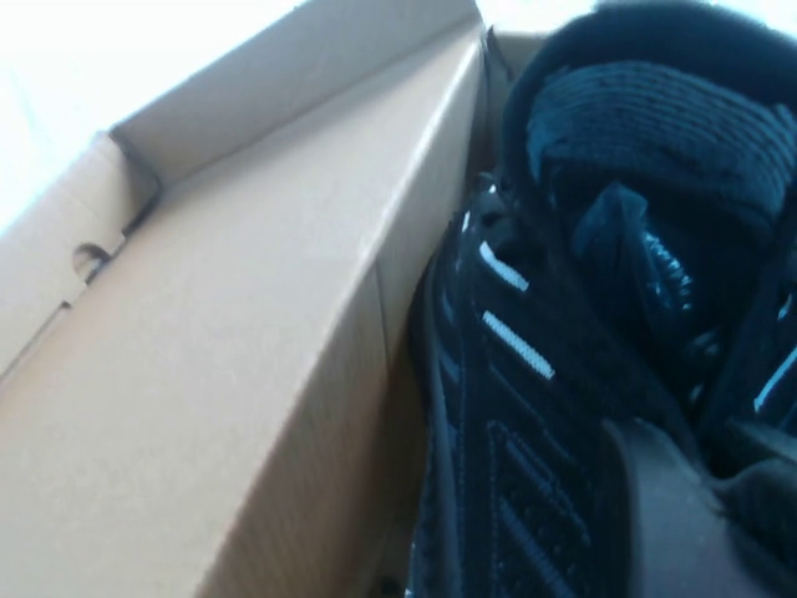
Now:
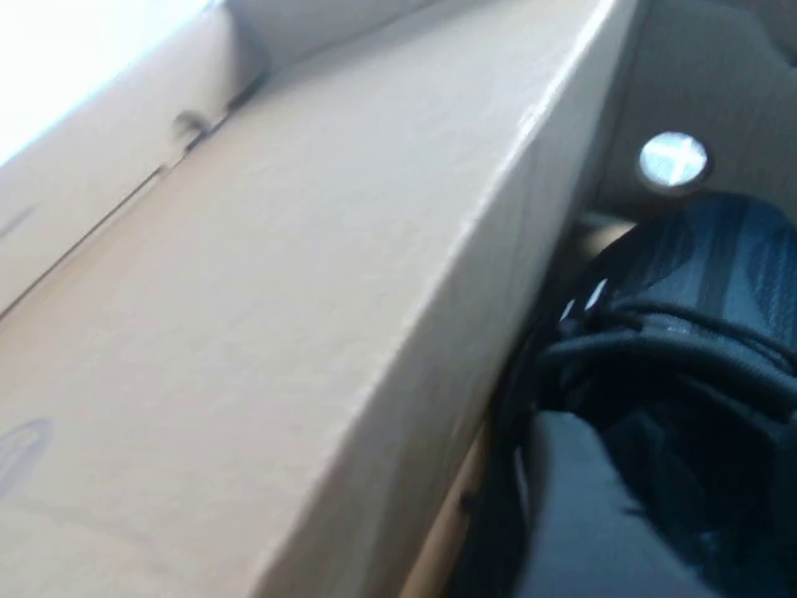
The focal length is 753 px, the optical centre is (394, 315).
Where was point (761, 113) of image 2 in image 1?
hidden
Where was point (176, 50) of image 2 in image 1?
[67, 188]
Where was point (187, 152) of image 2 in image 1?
[88, 283]
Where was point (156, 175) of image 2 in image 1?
[61, 309]
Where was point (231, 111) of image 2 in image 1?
[127, 236]
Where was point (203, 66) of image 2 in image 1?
[96, 198]
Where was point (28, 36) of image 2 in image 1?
out of view
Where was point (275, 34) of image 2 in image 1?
[163, 156]
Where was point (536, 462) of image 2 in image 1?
on the gripper
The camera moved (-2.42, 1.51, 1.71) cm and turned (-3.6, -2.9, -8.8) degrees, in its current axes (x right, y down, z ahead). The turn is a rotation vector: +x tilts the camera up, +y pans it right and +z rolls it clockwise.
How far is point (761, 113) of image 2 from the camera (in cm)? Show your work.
Match in image 1: hidden, so can't triangulate
Estimated depth ~ 27.6 cm
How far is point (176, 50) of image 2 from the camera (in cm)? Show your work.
Match in image 1: (67, 188)
Lens distortion: small
Without the rotation = (67, 188) rotated by (3.6, 2.9, 8.8) degrees = (133, 96)
Disparity in y = 96 - 50 = 46 px
Pixels from centre = 96 - 315 = -219 px
Depth = (focal length * move down - pixels from centre * move ahead) / disparity = (753 * 1.51 - (-219) * 1.71) / 46 = (1137.03 - (-374.49)) / 46 = 1511.52 / 46 = 32.9 cm
